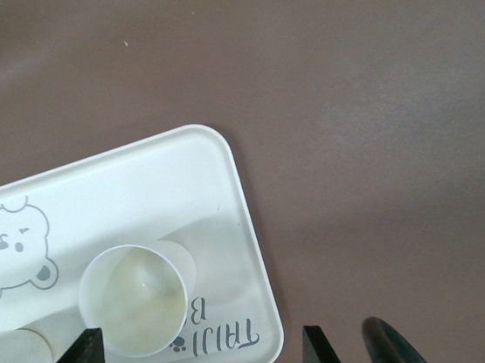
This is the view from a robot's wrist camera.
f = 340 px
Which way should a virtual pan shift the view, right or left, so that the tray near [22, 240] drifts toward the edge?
right
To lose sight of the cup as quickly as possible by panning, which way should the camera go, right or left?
right
